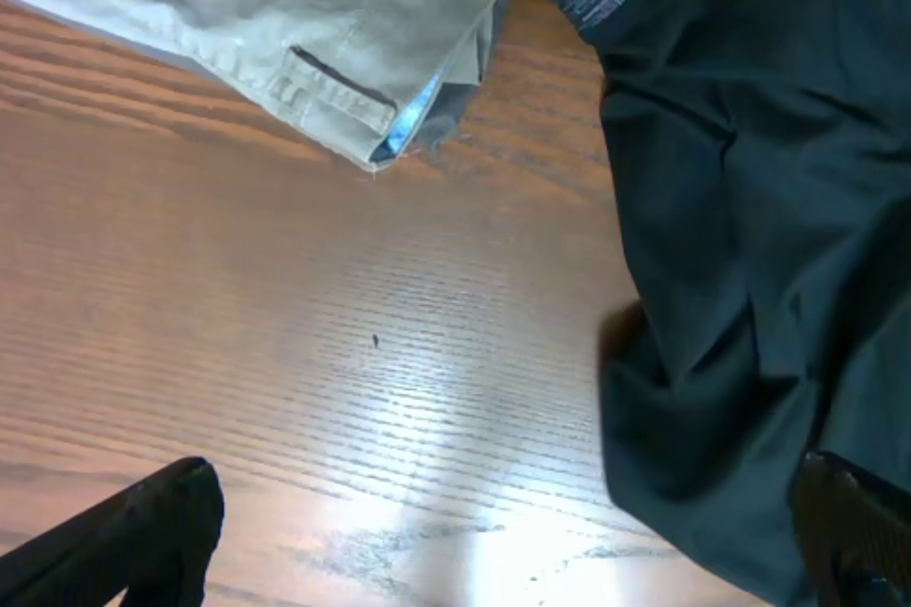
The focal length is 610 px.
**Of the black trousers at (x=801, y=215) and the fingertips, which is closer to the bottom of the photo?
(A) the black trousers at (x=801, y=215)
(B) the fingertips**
B

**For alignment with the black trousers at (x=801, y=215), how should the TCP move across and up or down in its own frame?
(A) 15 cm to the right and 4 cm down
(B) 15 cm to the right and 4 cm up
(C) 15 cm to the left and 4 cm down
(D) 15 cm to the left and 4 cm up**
A

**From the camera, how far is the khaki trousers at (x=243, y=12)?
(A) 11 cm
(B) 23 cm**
B

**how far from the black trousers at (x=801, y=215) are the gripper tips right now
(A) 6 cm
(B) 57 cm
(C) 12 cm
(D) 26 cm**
D

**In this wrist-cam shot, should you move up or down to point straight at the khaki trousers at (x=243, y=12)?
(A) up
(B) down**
A

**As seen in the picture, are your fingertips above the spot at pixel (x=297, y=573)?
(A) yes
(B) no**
A

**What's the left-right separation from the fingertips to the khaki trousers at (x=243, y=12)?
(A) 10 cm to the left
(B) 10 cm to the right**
A

